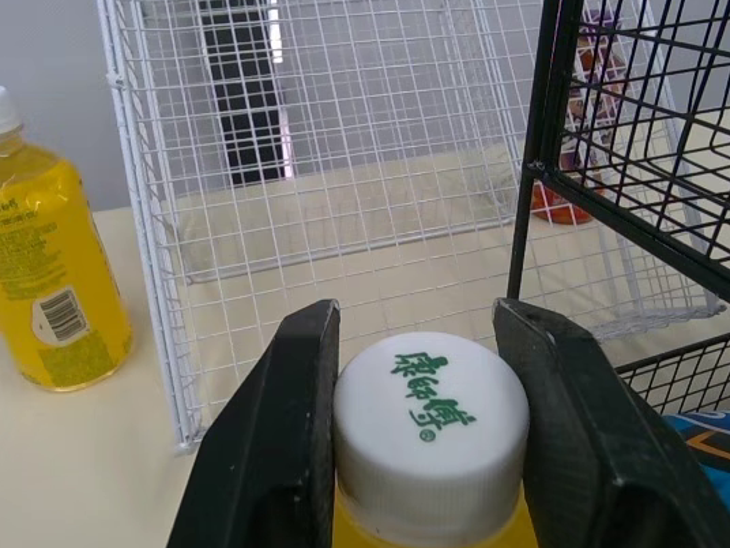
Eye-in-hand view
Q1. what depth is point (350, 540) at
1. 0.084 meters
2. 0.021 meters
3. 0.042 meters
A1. 1. 0.084 meters

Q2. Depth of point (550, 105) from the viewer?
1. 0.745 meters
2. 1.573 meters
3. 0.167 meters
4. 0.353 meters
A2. 3. 0.167 meters

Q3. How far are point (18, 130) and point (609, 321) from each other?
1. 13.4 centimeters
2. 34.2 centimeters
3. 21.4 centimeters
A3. 2. 34.2 centimeters

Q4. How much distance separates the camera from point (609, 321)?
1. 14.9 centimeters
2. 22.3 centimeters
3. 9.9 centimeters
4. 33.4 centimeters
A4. 4. 33.4 centimeters

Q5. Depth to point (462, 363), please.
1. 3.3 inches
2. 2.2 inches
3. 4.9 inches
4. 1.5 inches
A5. 1. 3.3 inches

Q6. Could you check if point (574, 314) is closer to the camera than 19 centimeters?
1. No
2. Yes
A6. 1. No

